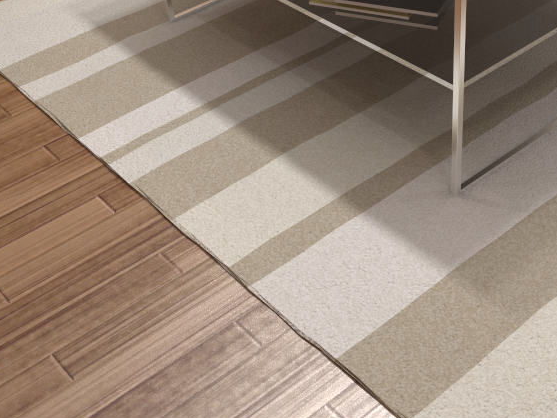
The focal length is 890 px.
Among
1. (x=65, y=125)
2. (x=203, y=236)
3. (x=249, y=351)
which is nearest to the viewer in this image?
(x=249, y=351)

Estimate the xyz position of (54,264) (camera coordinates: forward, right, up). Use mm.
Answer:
(1828, -449, -111)

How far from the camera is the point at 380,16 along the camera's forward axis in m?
1.92

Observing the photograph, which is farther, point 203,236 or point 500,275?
point 203,236

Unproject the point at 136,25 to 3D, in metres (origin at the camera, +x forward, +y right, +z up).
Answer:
(2.53, -0.40, 0.52)

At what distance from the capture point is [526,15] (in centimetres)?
186

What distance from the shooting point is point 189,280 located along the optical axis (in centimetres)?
175

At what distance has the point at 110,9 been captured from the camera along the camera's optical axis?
2627 mm

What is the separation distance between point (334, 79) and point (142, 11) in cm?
70

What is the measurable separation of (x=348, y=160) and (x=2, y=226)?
0.76 meters

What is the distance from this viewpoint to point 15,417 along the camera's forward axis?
155 centimetres

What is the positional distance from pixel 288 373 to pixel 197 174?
60cm

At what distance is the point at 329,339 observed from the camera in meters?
1.58

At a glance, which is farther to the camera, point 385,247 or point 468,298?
point 385,247

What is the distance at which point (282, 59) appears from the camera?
232 cm

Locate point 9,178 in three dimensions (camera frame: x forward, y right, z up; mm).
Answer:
(2063, -610, 70)

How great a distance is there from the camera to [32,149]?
84.3 inches

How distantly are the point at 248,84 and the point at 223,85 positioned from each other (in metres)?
0.06

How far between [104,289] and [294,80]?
2.55ft

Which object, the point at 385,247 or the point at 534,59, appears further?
the point at 534,59

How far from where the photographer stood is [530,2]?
190 cm

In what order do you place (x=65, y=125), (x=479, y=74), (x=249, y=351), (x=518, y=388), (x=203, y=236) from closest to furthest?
(x=518, y=388) → (x=249, y=351) → (x=479, y=74) → (x=203, y=236) → (x=65, y=125)

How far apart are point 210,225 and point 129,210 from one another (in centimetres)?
20
